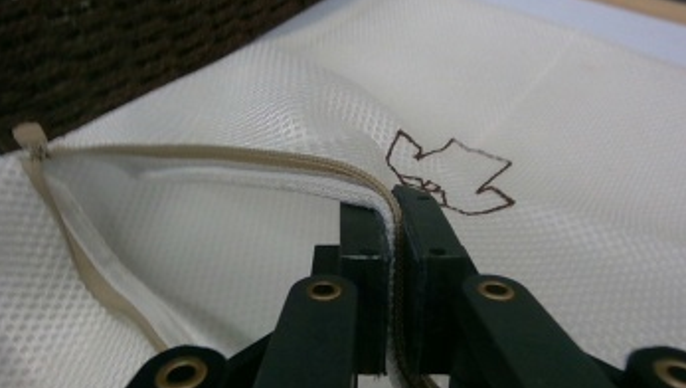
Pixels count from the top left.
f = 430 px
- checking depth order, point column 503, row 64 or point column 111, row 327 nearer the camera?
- point column 111, row 327
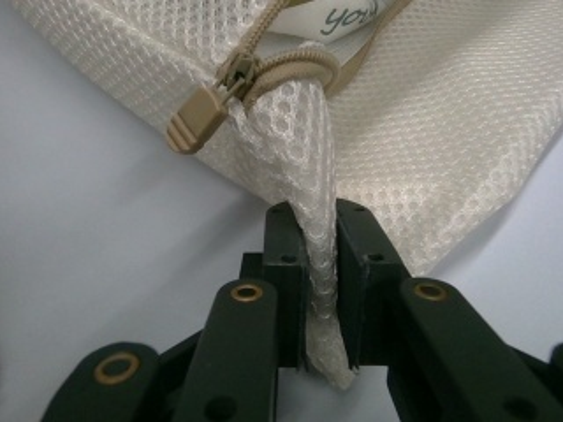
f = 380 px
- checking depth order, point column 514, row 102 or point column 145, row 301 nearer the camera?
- point column 145, row 301
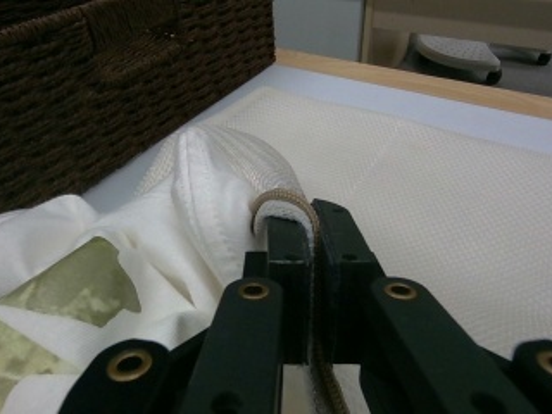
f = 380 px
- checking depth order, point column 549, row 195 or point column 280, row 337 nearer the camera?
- point column 280, row 337
